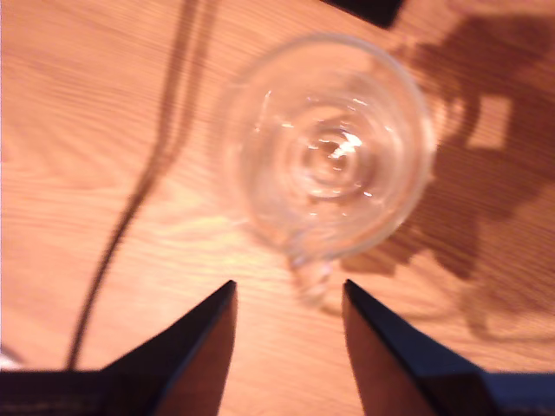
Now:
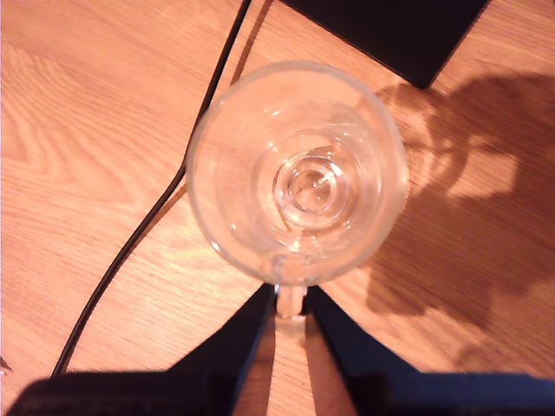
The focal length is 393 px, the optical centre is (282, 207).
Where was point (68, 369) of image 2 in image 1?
[81, 354]
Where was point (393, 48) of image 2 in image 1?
out of view
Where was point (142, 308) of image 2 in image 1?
[142, 286]
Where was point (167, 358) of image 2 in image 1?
hidden
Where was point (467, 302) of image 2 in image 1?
[455, 234]
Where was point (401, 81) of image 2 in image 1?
[364, 25]
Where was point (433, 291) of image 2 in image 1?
[420, 228]
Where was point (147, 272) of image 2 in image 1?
[142, 251]
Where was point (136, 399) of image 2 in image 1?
on the gripper
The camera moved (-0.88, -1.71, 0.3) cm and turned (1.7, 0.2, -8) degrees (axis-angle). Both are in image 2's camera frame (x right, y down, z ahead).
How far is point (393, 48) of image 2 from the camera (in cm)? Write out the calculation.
Match in image 1: out of view, so can't triangulate
Depth by eye ≈ 21.7 cm
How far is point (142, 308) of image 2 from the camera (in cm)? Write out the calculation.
Match in image 1: (142, 286)
Lens distortion: small
With the camera's turn undone = (142, 286) rotated by (-1.7, -0.2, 8) degrees = (129, 278)
Shift in y = 278 − 308 = -30 px
Pixels from centre = 278 − 207 = 71 px
Depth = (focal length × move down − pixels from centre × move ahead) / shift = (393 × (-1.71) − 71 × 0.3) / (-30) = (-672.03 − 21.3) / (-30) = -693.33 / (-30) = 23.1 cm
